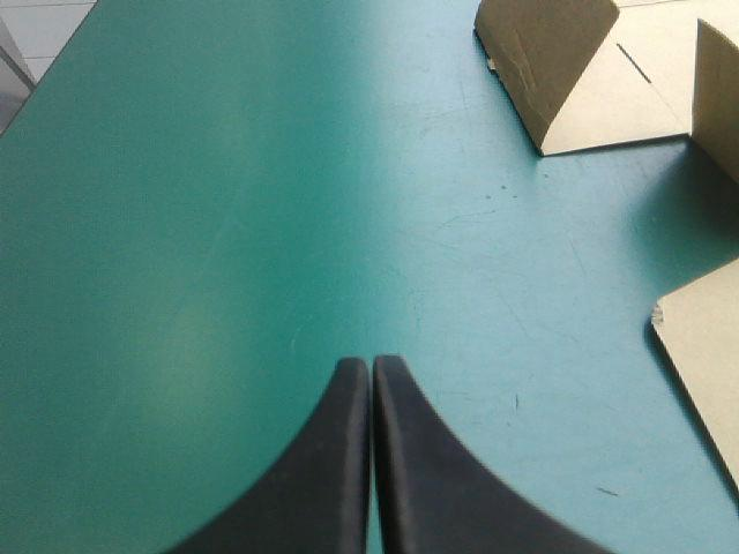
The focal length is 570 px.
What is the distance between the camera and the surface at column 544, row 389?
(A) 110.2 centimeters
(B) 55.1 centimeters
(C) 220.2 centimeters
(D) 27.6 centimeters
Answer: D
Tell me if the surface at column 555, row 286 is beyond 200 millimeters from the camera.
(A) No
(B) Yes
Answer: B
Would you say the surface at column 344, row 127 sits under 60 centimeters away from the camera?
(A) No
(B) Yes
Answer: B
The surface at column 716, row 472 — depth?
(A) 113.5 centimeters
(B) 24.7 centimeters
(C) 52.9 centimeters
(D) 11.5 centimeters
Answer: B
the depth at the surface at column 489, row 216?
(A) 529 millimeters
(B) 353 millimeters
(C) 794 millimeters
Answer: B
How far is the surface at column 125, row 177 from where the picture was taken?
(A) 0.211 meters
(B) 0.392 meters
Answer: B
